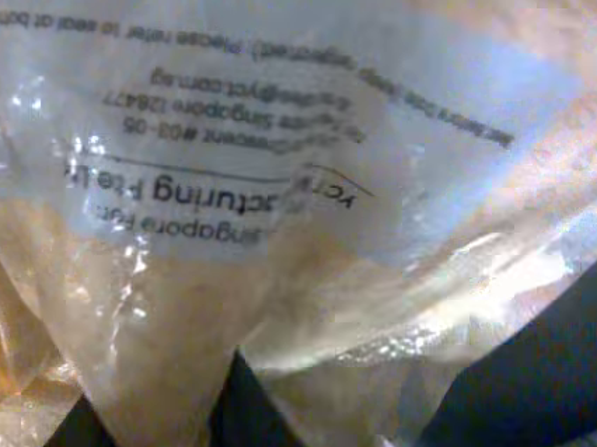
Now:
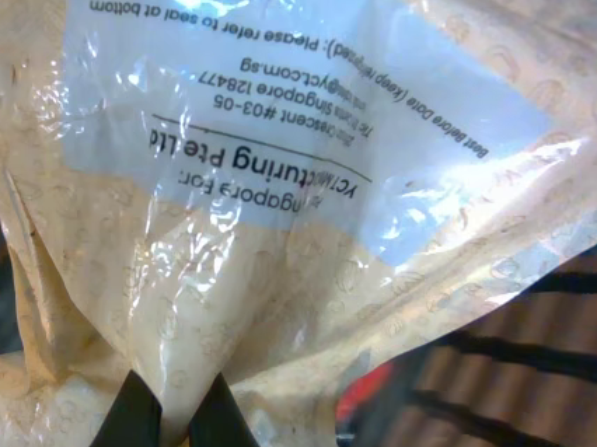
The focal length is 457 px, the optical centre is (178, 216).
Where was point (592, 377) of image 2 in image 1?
out of view
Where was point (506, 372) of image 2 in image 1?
out of view
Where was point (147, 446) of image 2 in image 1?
on the gripper
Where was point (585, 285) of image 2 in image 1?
out of view
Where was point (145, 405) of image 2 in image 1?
on the gripper
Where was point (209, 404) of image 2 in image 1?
on the gripper
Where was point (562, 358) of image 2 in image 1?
out of view
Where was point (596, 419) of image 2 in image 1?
out of view
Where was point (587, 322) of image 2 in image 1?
out of view
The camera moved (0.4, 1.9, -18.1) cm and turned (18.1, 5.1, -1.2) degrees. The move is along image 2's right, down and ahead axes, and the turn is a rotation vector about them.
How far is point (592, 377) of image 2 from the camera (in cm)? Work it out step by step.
In image 1: out of view, so can't triangulate
Depth by eye ≈ 16.1 cm
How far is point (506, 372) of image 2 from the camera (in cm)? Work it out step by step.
In image 1: out of view, so can't triangulate
Depth by eye ≈ 19.5 cm
